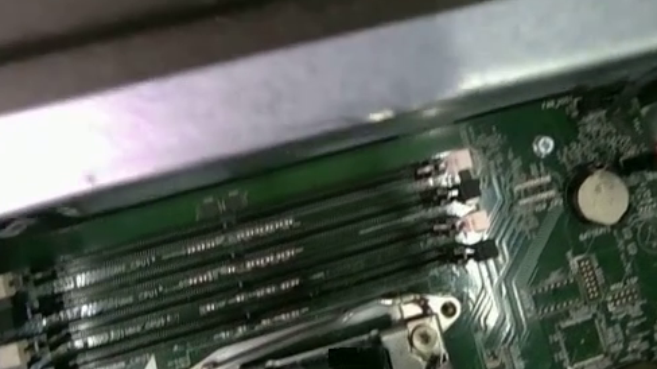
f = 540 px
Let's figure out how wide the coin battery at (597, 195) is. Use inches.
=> Approx. 0.9 inches.
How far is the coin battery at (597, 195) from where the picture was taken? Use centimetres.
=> Approx. 19.2 centimetres.
